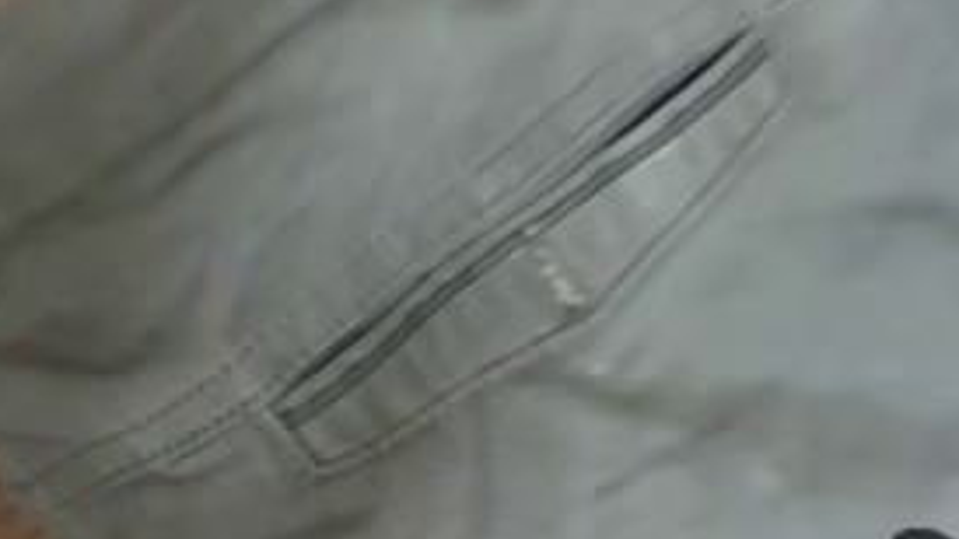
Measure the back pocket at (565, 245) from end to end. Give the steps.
Real size ≈ 13.6 cm
Edge pixels: (313, 453), (771, 78)
Size in pixels = √((771 - 313)² + (453 - 78)²) = 592 px
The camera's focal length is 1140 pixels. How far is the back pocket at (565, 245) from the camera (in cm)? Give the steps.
Distance from the camera = focal length · real size / size in pixels = 1140 · 13.6 / 592 = 26.2 cm
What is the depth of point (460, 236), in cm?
25.8
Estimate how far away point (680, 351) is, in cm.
26.6
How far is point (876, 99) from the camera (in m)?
0.265
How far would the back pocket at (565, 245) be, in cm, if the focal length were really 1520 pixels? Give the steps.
Distance from the camera = focal length · real size / size in pixels = 1520 · 13.6 / 592 = 34.9 cm
